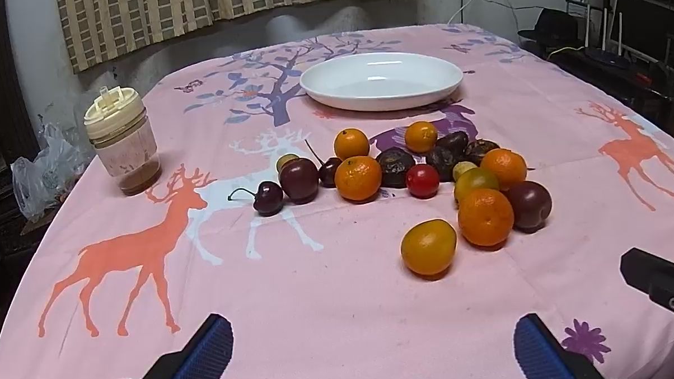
1. Would a gripper moving from the red tomato at x=421, y=179 to the lidded plastic jar need to go rightward in the frame?
No
2. Is the lidded plastic jar closer to the image's left edge than to its right edge?
Yes
3. A graduated filter darkens the photo progressively toward its bottom edge. Which of the yellow-orange fruit at x=428, y=246 or the red tomato at x=421, y=179 gets darkened more?
The yellow-orange fruit
